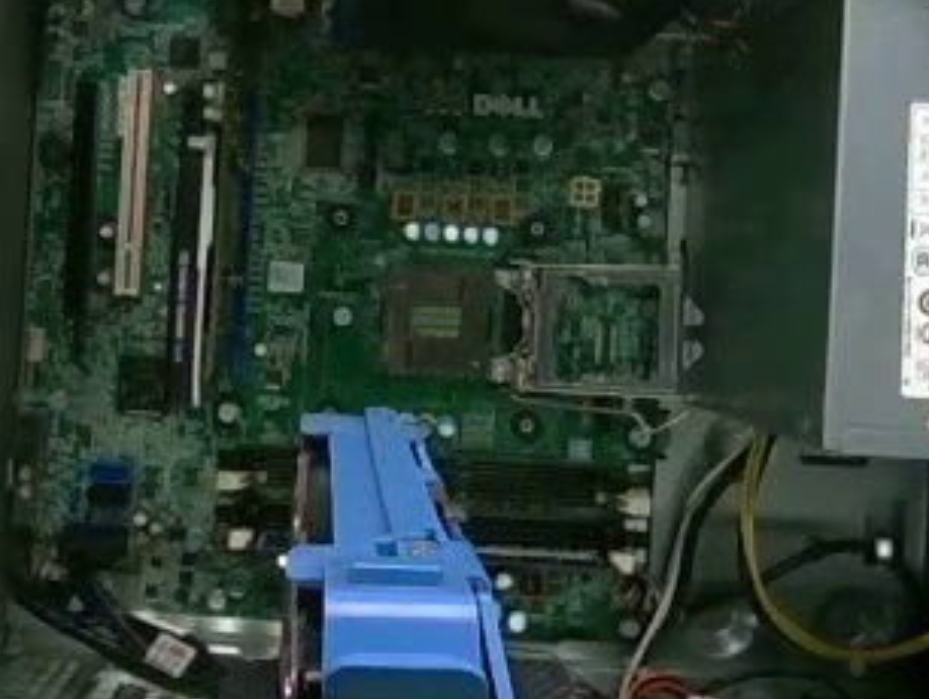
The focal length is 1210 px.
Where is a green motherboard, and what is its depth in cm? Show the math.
Pixel: (292, 223)
Edge pixels: (28, 282), (676, 326)
Size in the image = sqrt((676 - 28)^2 + (326 - 282)^2) = 649 px
True size: about 24.5 cm
Distance = focal length * true size / size in the image = 1210 * 24.5 / 649 = 45.7 cm
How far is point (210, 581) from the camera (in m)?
0.460
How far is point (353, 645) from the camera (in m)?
0.131
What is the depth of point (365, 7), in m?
0.358
